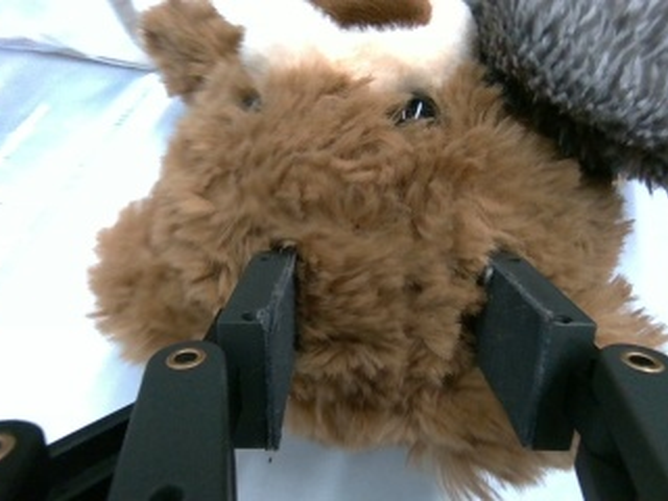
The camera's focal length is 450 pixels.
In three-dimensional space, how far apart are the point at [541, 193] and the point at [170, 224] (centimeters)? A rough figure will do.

8

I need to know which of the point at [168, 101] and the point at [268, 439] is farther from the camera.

point at [168, 101]

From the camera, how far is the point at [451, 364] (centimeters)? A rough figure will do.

9

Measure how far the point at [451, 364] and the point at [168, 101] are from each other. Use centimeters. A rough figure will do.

24

